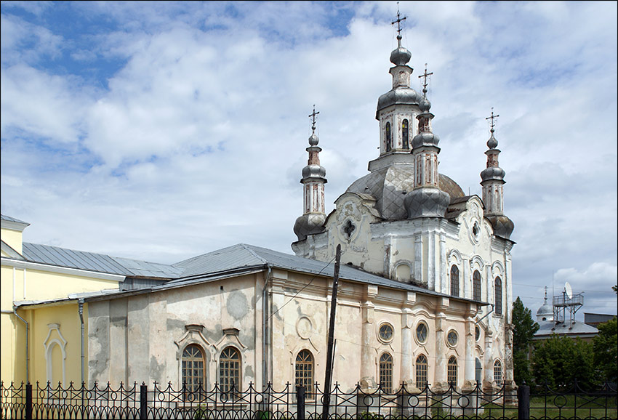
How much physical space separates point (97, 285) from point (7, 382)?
12.5 ft

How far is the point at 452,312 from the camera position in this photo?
25.1 m

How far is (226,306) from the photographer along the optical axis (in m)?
16.8

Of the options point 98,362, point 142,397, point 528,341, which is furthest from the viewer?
point 528,341

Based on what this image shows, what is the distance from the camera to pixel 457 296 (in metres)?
28.0

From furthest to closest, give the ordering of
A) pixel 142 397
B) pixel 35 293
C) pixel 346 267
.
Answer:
1. pixel 346 267
2. pixel 35 293
3. pixel 142 397

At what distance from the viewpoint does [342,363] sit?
65.3 feet

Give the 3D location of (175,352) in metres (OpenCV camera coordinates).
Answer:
(-3.17, 3.39, 15.58)

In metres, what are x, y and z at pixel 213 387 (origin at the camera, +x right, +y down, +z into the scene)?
(-2.34, 4.35, 16.06)

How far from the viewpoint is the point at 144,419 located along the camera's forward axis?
952 cm

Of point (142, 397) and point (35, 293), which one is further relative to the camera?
point (35, 293)

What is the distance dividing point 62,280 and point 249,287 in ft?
19.2

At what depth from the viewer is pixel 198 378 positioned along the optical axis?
16.0m

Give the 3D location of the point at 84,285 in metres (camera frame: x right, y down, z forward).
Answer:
(-6.70, 2.25, 19.58)

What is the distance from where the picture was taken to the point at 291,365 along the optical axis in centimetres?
1808

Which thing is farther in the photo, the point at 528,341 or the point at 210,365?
the point at 528,341

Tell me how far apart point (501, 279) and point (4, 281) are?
75.1ft

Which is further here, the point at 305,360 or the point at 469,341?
the point at 469,341

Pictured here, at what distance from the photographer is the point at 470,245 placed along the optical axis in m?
29.4

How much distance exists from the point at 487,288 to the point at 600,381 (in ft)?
31.7

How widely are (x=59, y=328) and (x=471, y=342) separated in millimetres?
16022

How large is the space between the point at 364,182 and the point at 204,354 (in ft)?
53.6

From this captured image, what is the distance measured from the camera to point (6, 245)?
17562mm
